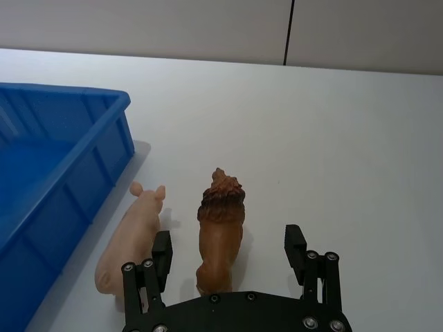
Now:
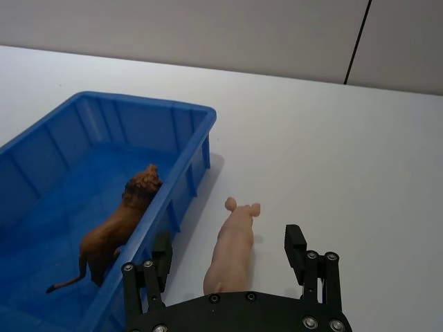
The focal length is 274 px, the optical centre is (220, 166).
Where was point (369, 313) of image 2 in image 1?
[281, 287]
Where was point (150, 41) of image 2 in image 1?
[82, 31]
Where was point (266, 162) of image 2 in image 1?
[195, 146]
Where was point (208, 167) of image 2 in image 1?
[132, 156]
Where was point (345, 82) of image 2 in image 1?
[284, 63]
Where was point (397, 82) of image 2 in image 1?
[333, 60]
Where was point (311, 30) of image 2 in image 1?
[244, 11]
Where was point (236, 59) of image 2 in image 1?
[173, 45]
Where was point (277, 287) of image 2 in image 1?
[190, 271]
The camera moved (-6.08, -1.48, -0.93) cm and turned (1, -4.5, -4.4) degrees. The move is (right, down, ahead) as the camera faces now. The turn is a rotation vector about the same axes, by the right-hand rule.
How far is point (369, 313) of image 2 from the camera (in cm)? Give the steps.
Same point in image 1: (281, 287)
Lens distortion: small
With the camera's turn undone = (281, 287) rotated by (-1, 4.5, 4.4) degrees = (295, 301)
Parallax in x = 295 - 369 = -74 px
Pixels from centre = 295 - 220 = 75 px
Depth = (focal length * move right - pixels from centre * move ahead) / parallax = (274 * (-6.08) - 75 * (-0.93)) / (-74) = (-1665.92 - (-69.75)) / (-74) = -1596.17 / (-74) = 21.6 cm
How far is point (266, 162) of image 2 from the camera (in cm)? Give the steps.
Same point in image 1: (195, 146)
Lens distortion: small
With the camera's turn undone = (195, 146) rotated by (-1, 4.5, 4.4) degrees = (218, 150)
Parallax in x = 218 - 266 = -48 px
Pixels from centre = 218 - 220 = -2 px
Depth = (focal length * move right - pixels from centre * move ahead) / parallax = (274 * (-6.08) - (-2) * (-0.93)) / (-48) = (-1665.92 - 1.86) / (-48) = -1667.78 / (-48) = 34.7 cm
